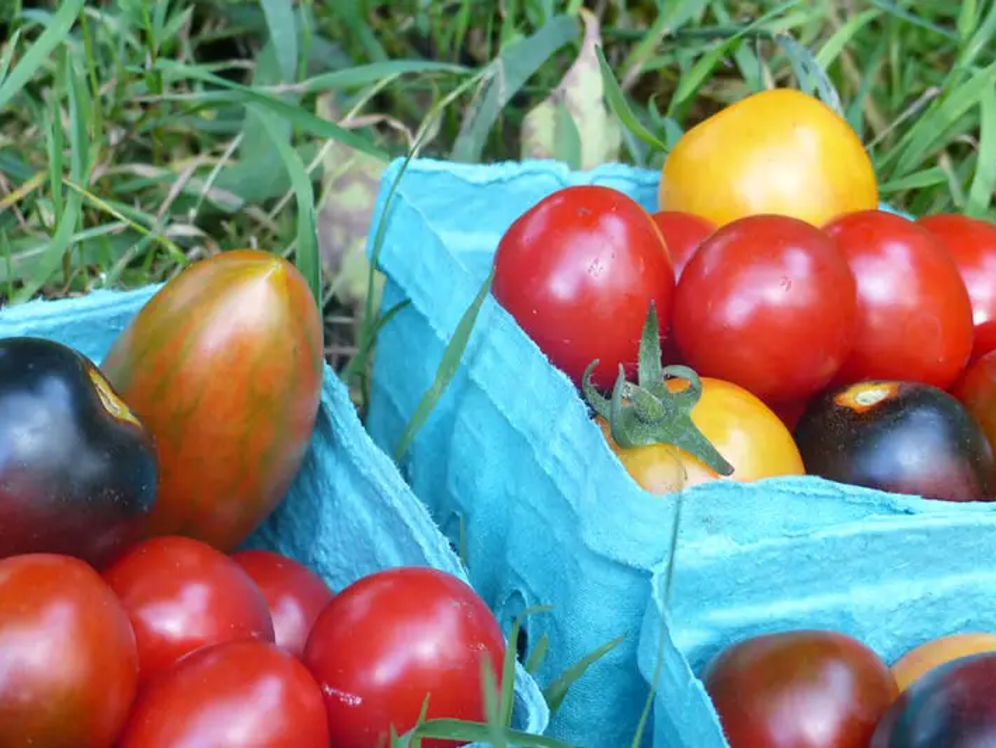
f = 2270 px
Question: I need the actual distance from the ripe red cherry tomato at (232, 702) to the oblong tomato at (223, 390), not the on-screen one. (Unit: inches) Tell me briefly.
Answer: Looks like 2.3 inches.

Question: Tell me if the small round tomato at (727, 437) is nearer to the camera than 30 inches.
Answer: Yes.

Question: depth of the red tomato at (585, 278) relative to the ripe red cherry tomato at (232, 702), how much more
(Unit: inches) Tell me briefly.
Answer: Around 2.2 inches deeper.

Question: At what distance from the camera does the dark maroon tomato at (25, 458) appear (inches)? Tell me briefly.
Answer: It's roughly 12.4 inches from the lens.

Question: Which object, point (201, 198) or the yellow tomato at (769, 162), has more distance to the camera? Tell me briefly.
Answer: Point (201, 198) sits farther back.

